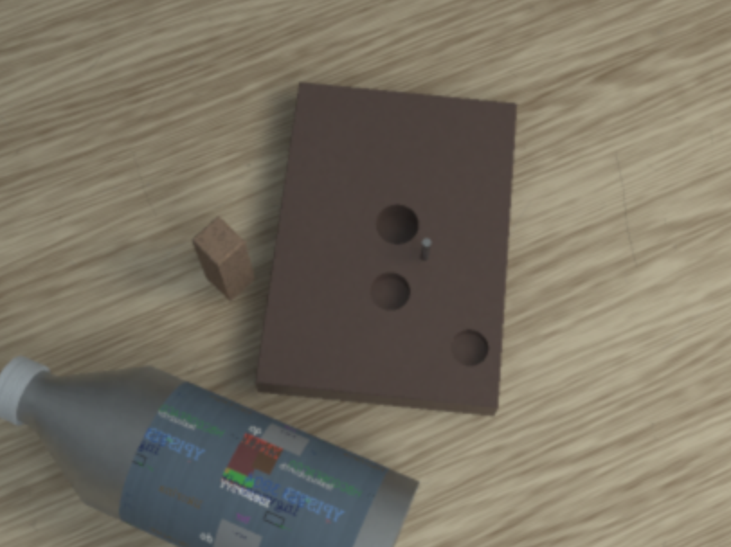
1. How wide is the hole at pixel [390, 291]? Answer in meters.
0.021
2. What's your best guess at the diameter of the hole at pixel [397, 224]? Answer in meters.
0.023
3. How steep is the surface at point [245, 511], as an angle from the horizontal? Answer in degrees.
20
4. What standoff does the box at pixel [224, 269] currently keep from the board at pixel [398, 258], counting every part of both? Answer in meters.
0.010
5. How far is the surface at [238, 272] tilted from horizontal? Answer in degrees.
90
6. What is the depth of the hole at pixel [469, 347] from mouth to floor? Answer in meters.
0.007
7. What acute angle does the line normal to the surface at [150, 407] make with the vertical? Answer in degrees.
22
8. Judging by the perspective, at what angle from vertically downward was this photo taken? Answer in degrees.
20
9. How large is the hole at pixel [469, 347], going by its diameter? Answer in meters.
0.019
